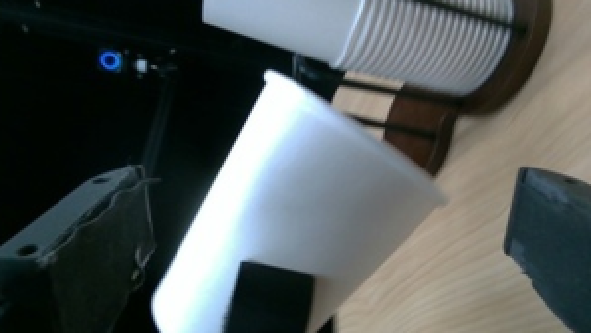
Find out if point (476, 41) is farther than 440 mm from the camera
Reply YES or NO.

NO

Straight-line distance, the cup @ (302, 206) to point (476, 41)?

187 mm

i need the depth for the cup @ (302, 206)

111 mm

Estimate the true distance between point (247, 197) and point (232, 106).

1359 mm

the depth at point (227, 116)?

1438 mm

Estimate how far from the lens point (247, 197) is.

116 mm

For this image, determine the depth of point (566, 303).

67 mm

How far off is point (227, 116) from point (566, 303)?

1419 mm

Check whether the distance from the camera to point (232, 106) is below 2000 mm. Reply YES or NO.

YES

